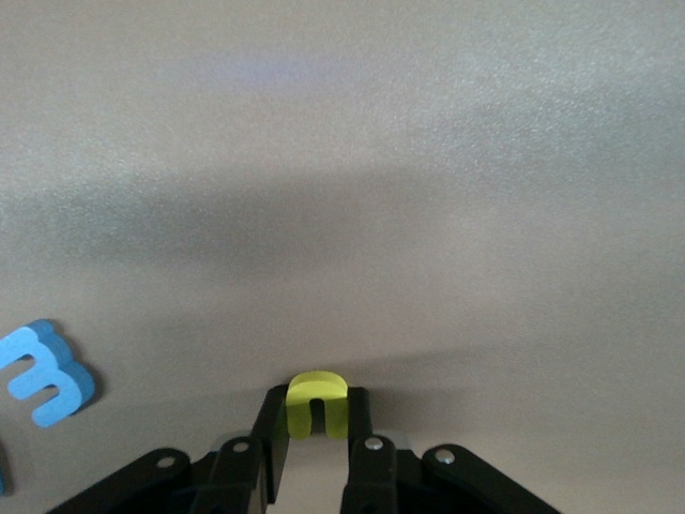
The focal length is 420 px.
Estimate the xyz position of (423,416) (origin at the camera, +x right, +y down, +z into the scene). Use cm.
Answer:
(3.0, 6.0, 15.7)

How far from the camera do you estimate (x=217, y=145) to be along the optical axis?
138 millimetres

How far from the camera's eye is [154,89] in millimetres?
135

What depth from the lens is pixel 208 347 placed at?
0.506ft

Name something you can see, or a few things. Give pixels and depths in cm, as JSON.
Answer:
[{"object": "small yellow letter", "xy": [316, 387], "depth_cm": 14.7}]

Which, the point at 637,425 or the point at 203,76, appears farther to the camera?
the point at 637,425

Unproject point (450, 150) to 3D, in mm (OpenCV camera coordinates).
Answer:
(35, -36, 136)

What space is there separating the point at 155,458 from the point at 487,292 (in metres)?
0.11

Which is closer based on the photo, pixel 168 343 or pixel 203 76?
pixel 203 76

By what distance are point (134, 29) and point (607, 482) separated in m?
0.24

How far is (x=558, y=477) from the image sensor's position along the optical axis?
0.16 meters

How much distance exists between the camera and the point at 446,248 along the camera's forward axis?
14.3 centimetres

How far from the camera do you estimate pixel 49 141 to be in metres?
0.14

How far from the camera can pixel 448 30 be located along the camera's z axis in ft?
0.42

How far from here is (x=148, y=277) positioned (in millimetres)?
149

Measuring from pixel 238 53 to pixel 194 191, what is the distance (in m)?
0.05

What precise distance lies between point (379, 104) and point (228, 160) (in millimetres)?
53
